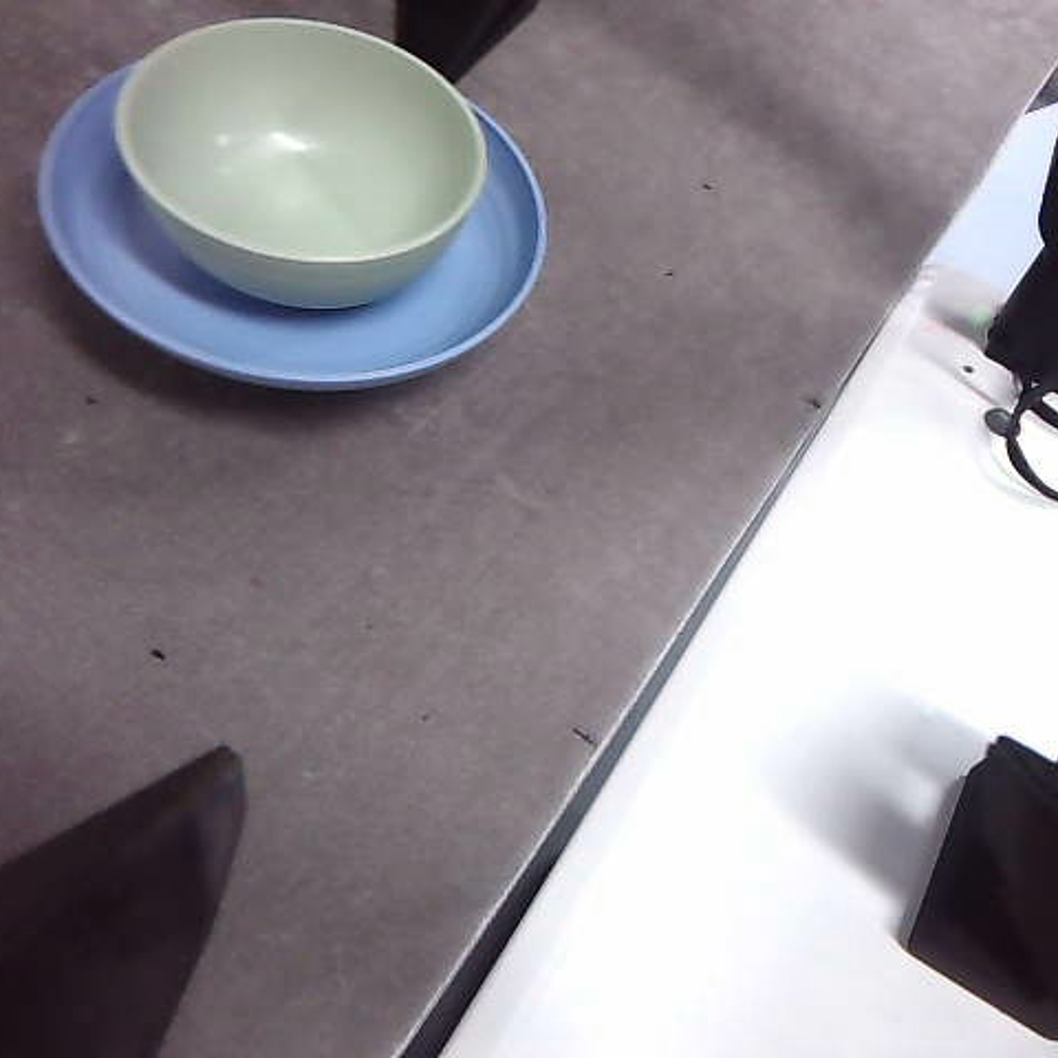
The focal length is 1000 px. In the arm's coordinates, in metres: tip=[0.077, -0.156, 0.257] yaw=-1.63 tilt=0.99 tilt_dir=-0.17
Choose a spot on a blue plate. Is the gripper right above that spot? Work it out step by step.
Blue plate: at (113, 252)
Going straight down, the gripper lands: below the image
Gap right in the image ≈ -0.184 m
Gap up in the image ≈ 0.295 m
Image right, in the arm's axes = (cos(yaw), sin(yaw)) = (cos(-1.63), sin(-1.63)) = (-0.059, -0.998)
Image up, in the arm's axes = (-sin(yaw), cos(yaw)) = (0.998, -0.059)
Move = gap right · image right + gap up · image up = -0.184 · (-0.059, -0.998) + 0.295 · (0.998, -0.059) = (0.305, 0.166) m
Goal = tip + move = (0.077, -0.156) + (0.305, 0.166) = (0.382, 0.010) m
Distance to move = √(0.305² + 0.166²) = 0.347 m
Lined up (within 0.02 m)? 0.347 ≥ 0.02, so no
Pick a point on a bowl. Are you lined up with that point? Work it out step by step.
Bowl: at (309, 164)
Going straight down, the gripper lands: below the image
Gap right in the image ≈ -0.115 m
Gap up in the image ≈ 0.361 m
Image right, in the arm's axes = (cos(yaw), sin(yaw)) = (cos(-1.63), sin(-1.63)) = (-0.059, -0.998)
Image up, in the arm's axes = (-sin(yaw), cos(yaw)) = (0.998, -0.059)
Move = gap right · image right + gap up · image up = -0.115 · (-0.059, -0.998) + 0.361 · (0.998, -0.059) = (0.367, 0.093) m
Goal = tip + move = (0.077, -0.156) + (0.367, 0.093) = (0.444, -0.063) m
Distance to move = √(0.367² + 0.093²) = 0.379 m
Lined up (within 0.02 m)? 0.379 ≥ 0.02, so no
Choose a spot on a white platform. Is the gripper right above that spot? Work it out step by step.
White platform: at (918, 611)
Going straight down, the gripper lands: below the image
Gap right in the image ≈ 0.175 m
Gap up in the image ≈ 0.186 m
Image right, in the arm's axes = (cos(yaw), sin(yaw)) = (cos(-1.63), sin(-1.63)) = (-0.059, -0.998)
Image up, in the arm's axes = (-sin(yaw), cos(yaw)) = (0.998, -0.059)
Move = gap right · image right + gap up · image up = 0.175 · (-0.059, -0.998) + 0.186 · (0.998, -0.059) = (0.175, -0.186) m
Goal = tip + move = (0.077, -0.156) + (0.175, -0.186) = (0.252, -0.342) m
Distance to move = √(0.175² + (-0.186)²) = 0.255 m
Lined up (within 0.02 m)? 0.255 ≥ 0.02, so no
